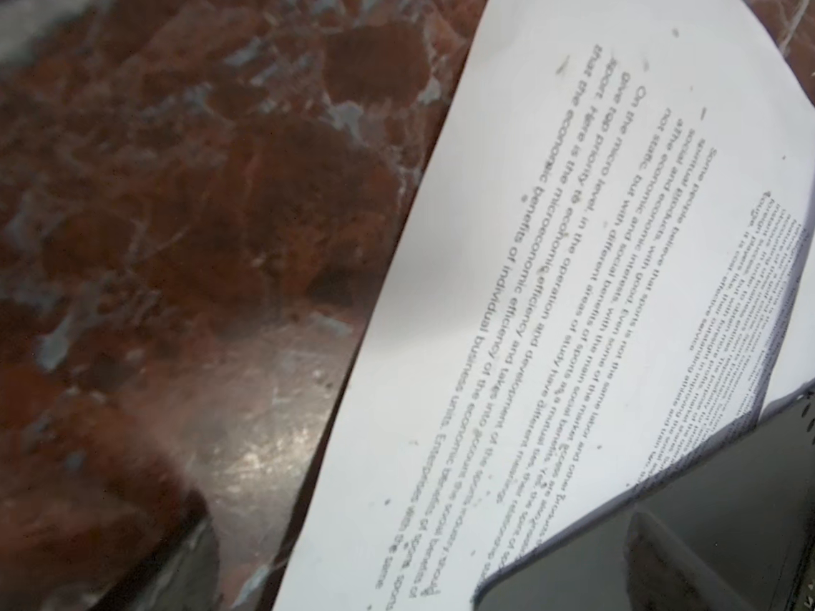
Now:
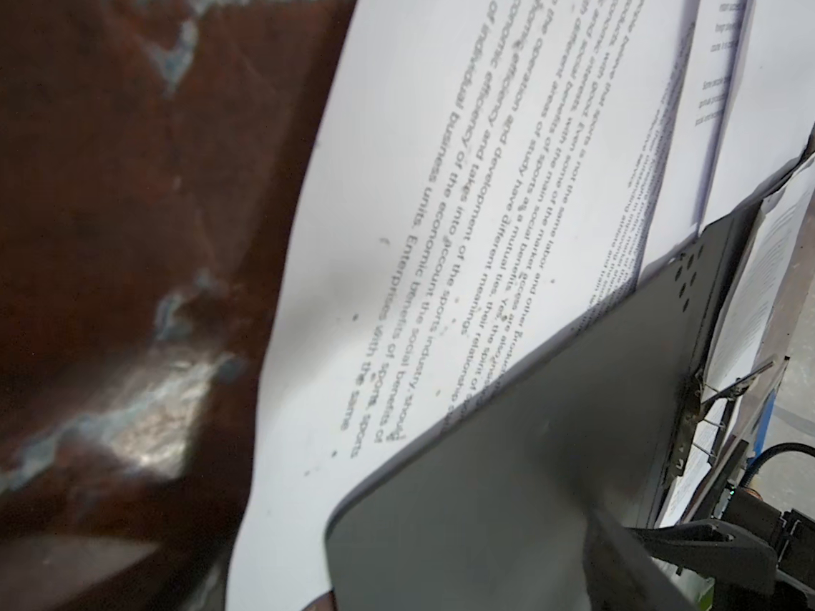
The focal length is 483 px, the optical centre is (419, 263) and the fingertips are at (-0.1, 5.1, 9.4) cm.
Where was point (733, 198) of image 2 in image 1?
out of view
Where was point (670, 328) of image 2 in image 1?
[797, 460]
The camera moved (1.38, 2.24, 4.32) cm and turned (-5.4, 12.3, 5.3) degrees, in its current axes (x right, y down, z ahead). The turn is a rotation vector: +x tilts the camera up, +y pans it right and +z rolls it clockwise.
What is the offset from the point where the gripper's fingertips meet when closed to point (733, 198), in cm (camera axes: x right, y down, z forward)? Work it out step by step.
Match in image 1: out of view, so can't triangulate
Depth by eye ≈ 25.3 cm
Right of the camera ≈ 16.5 cm
Down from the camera ≈ -3.2 cm
From the fingertips = (right, down, depth) − fingertips = (16.5, -3.2, 25.3) − (-0.1, 5.1, 9.4) = (16.6, -8.3, 15.9) cm
Between the fingers? no
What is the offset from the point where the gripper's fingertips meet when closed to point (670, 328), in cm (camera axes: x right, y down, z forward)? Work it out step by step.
Match in image 1: (797, 460)
Lens distortion: small, but non-square pixels can throw off triangulation
Depth by eye ≈ 24.3 cm
Right of the camera ≈ 12.7 cm
Down from the camera ≈ 3.0 cm
From the fingertips = (right, down, depth) − fingertips = (12.7, 3.0, 24.3) − (-0.1, 5.1, 9.4) = (12.8, -2.1, 14.9) cm
Between the fingers? no
